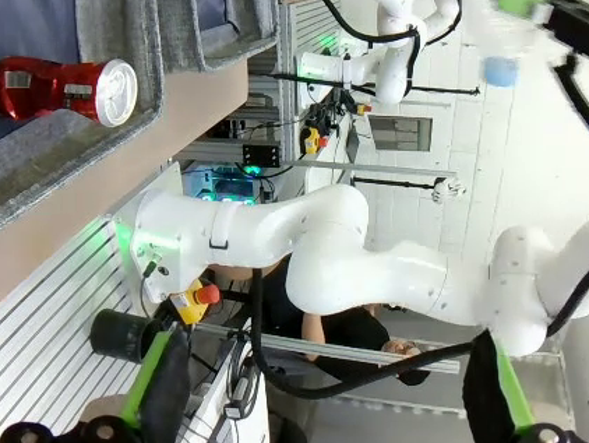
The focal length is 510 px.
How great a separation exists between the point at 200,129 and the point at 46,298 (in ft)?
1.147

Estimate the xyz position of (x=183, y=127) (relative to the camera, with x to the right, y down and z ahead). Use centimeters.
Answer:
(-16.3, -13.7, 72.3)

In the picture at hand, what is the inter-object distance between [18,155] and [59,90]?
10.8 cm

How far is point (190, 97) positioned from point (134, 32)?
0.844 feet

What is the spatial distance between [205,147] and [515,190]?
238.4 cm

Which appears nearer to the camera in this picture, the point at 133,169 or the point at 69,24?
the point at 69,24

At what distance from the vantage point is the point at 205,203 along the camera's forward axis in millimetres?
880

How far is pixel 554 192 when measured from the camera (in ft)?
10.866

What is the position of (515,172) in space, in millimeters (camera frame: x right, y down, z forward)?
(1565, -345, 3347)

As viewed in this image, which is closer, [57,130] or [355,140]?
[57,130]

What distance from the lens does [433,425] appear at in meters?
3.090

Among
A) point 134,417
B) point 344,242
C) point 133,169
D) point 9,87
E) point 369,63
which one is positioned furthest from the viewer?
point 369,63

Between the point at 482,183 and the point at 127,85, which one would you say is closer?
the point at 127,85

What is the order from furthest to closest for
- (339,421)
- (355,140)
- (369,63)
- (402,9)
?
(339,421), (355,140), (369,63), (402,9)

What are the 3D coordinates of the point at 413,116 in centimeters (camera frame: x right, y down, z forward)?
(64.0, -56.2, 263.1)

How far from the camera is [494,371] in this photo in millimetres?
116

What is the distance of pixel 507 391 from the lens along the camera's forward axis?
10.8 cm

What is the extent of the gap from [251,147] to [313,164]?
0.255 m

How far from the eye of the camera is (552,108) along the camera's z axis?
10.083 feet

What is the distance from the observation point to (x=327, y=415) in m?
3.197

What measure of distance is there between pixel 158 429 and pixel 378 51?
1880mm

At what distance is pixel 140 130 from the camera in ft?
1.539

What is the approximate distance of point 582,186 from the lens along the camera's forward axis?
3.227 m
